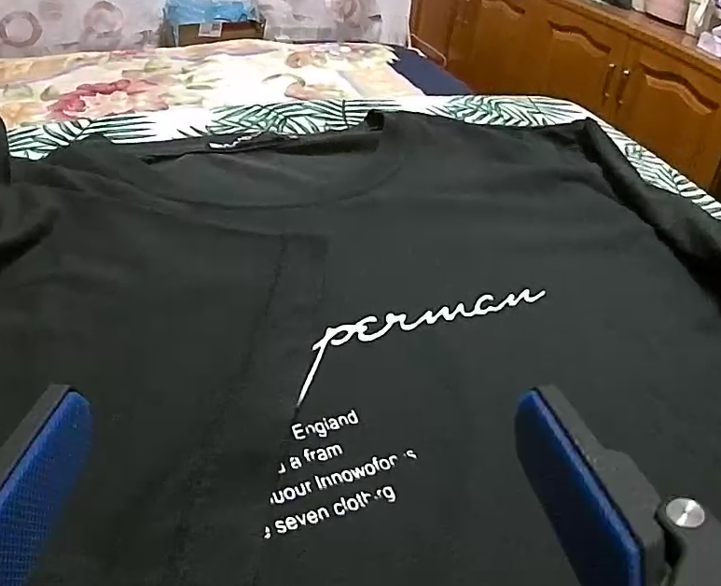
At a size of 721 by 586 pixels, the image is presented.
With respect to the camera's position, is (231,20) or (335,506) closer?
(335,506)

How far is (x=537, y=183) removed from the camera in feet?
1.189

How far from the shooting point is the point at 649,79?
1347 millimetres

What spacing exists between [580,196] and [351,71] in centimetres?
111.0

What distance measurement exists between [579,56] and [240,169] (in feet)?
5.070

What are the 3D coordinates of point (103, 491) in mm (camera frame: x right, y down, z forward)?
(-78, 64, 162)

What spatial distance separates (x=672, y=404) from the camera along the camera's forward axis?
0.751ft

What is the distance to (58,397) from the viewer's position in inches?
4.11

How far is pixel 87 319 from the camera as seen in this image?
0.213 metres

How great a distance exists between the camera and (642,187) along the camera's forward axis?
36.1cm

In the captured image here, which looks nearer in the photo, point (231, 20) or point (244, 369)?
point (244, 369)

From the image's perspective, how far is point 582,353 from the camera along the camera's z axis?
0.249m

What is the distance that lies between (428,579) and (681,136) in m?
1.488

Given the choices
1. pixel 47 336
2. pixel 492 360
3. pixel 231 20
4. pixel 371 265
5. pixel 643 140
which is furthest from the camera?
pixel 231 20

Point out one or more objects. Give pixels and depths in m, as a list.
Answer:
- wooden cabinet [585, 51]: 1.520 m
- white lettering [342, 471]: 0.188 m
- black T-shirt [456, 360]: 0.236 m
- floral bedspread [166, 79]: 1.163 m

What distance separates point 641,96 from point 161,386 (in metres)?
1.561

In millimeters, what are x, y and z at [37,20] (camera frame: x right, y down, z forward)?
(-1123, -950, 1648)

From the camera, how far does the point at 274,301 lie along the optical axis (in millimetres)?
244
